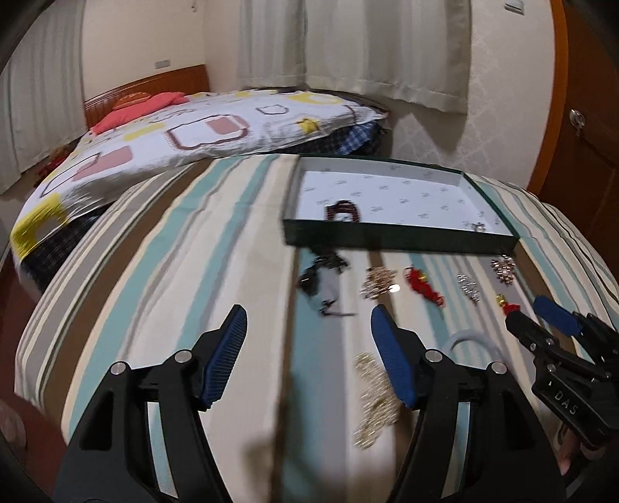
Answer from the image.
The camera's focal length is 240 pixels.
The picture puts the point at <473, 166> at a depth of 78.2 cm.
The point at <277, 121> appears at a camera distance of 72.5 cm.
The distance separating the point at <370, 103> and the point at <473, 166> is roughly 55.4 cm.
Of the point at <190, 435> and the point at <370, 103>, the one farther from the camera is the point at <370, 103>.
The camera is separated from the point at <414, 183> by 39.8 cm.
